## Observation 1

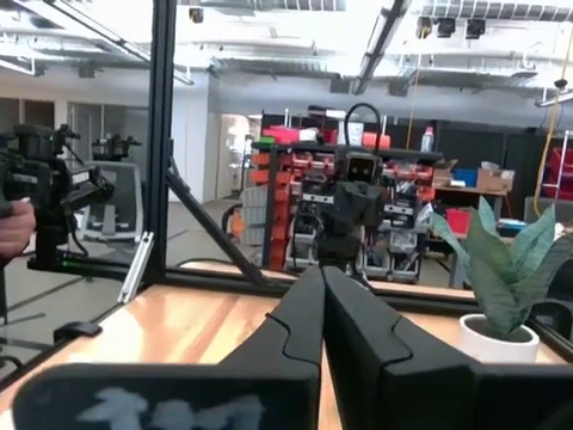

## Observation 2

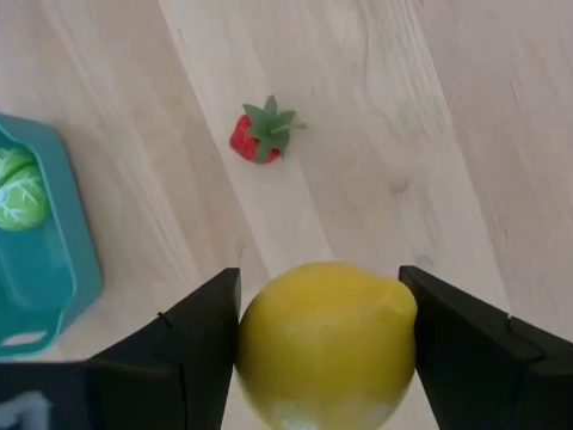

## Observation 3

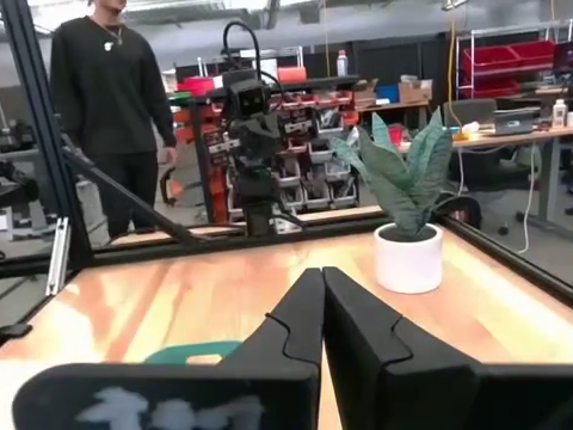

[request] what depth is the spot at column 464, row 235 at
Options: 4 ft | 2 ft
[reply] 2 ft
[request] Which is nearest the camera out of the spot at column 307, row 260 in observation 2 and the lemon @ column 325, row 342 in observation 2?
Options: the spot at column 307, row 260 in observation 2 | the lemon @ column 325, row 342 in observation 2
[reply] the lemon @ column 325, row 342 in observation 2
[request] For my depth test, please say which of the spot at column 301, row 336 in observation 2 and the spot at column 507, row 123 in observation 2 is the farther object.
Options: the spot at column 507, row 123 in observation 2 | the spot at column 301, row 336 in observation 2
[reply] the spot at column 507, row 123 in observation 2
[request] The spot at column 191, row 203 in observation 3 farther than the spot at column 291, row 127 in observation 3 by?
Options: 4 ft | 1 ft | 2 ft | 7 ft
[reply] 7 ft
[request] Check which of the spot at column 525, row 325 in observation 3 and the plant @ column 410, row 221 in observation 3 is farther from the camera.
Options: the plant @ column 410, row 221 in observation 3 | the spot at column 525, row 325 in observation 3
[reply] the plant @ column 410, row 221 in observation 3
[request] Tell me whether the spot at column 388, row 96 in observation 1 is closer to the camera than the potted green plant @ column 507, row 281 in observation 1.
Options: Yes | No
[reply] No
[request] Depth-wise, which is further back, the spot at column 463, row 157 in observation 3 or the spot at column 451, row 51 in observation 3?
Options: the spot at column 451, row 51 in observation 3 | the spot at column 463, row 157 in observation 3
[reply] the spot at column 451, row 51 in observation 3
